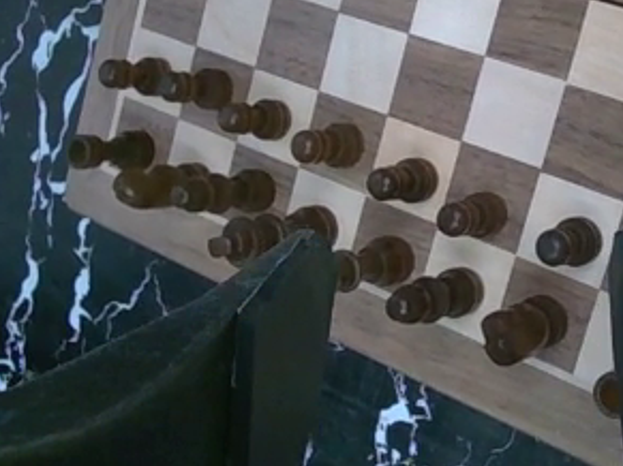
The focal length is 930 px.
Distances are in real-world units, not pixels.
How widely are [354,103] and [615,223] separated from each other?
0.105 meters

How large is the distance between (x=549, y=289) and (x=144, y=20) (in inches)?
7.89

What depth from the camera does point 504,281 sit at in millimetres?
306

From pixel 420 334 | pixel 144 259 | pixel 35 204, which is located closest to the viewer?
pixel 420 334

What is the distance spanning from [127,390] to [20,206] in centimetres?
41.2

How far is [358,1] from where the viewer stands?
0.331 m

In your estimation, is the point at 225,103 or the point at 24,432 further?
the point at 225,103

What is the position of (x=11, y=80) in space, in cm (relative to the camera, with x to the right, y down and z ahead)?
(-14.0, -7.5, 47.8)

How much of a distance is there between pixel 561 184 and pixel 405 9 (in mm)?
84

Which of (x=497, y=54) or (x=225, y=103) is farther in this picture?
(x=225, y=103)

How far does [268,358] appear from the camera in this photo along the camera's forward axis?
0.113m

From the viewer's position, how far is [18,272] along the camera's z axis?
0.484 m

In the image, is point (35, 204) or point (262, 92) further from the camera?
point (35, 204)

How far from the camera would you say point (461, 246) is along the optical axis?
0.315m

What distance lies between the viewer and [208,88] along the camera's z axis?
36.4cm

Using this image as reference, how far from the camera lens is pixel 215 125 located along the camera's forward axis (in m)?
0.373

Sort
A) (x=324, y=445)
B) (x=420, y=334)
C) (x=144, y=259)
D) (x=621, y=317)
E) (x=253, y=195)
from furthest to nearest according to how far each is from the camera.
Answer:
(x=144, y=259) → (x=324, y=445) → (x=253, y=195) → (x=420, y=334) → (x=621, y=317)

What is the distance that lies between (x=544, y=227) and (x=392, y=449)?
11.9 cm

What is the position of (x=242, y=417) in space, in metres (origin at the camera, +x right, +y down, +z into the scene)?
(-0.007, 0.019, 0.104)

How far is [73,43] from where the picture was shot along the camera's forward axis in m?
0.452

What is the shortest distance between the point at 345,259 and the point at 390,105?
0.195 feet

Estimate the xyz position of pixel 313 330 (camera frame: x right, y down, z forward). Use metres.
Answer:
(0.001, 0.014, 0.139)

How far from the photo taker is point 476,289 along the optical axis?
31.2 centimetres
